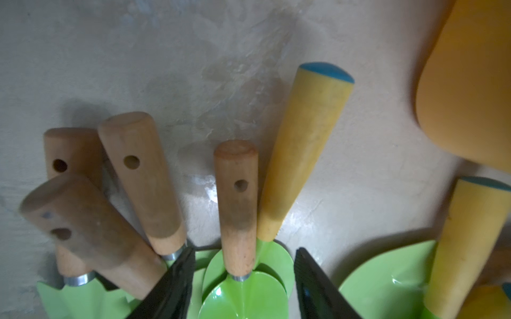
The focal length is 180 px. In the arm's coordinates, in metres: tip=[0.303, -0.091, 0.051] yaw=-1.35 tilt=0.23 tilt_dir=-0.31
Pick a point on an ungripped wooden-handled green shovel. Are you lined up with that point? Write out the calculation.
Ungripped wooden-handled green shovel: at (236, 209)
Going straight down, the gripper lands at: (248, 243)
Gap right in the picture ≈ -0.007 m
Gap up in the picture ≈ 0.024 m
Picture right, in the arm's axes = (cos(yaw), sin(yaw)) = (cos(-1.35), sin(-1.35)) = (0.219, -0.976)
Picture up, in the arm's axes = (-sin(yaw), cos(yaw)) = (0.976, 0.219)
Move = gap right × picture right + gap up × picture up = -0.007 × (0.219, -0.976) + 0.024 × (0.976, 0.219) = (0.022, 0.012) m
Goal = tip + move = (0.303, -0.091) + (0.022, 0.012) = (0.325, -0.079) m
Distance to move = √(0.022² + 0.012²) = 0.025 m
Lined up (within 0.02 m)? 0.025 ≥ 0.02, so no
